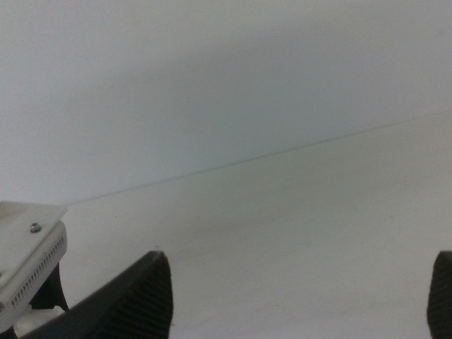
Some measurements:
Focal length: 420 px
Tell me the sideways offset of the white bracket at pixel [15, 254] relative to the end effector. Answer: It comes to 175 millimetres to the left.
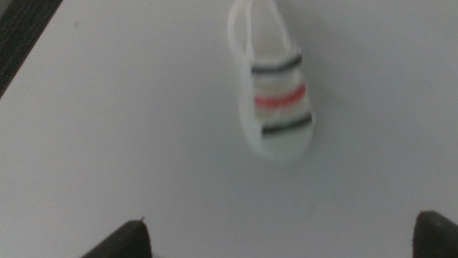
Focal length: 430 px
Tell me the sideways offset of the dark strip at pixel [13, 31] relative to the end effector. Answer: It comes to 196 millimetres to the left.
